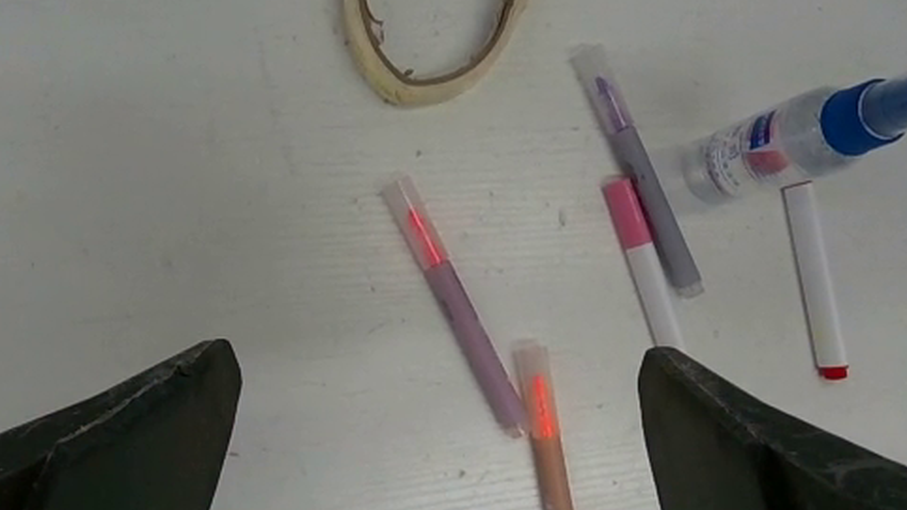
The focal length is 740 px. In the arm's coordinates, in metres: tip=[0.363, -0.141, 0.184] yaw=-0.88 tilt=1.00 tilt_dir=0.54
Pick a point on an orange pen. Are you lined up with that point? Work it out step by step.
Orange pen: at (533, 364)
Going straight down, the gripper lands at: (367, 354)
Gap right in the picture: about 0.070 m
Gap up in the picture: about -0.005 m
Picture right, in the arm's axes = (cos(yaw), sin(yaw)) = (cos(-0.88), sin(-0.88)) = (0.637, -0.771)
Picture up, in the arm's axes = (-sin(yaw), cos(yaw)) = (0.771, 0.637)
Move = gap right * picture right + gap up * picture up = 0.070 * (0.637, -0.771) + (-0.005) * (0.771, 0.637) = (0.041, -0.057) m
New position = tip + move = (0.363, -0.141) + (0.041, -0.057) = (0.404, -0.198) m
Length of the move = sqrt(0.041^2 + (-0.057)^2) = 0.070 m
Lined up (within 0.02 m)? 0.070 >= 0.02, so no
